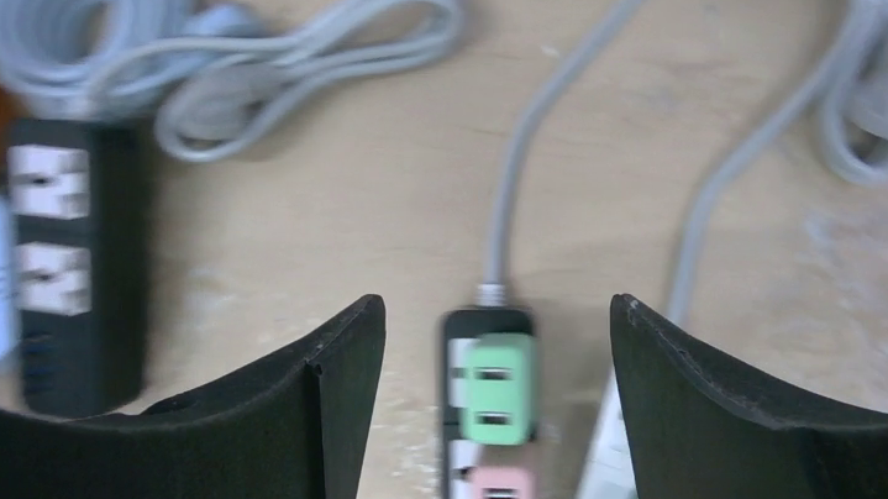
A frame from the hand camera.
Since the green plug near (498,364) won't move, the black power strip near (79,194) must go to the right in the image to meet it.
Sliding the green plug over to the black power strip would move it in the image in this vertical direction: up.
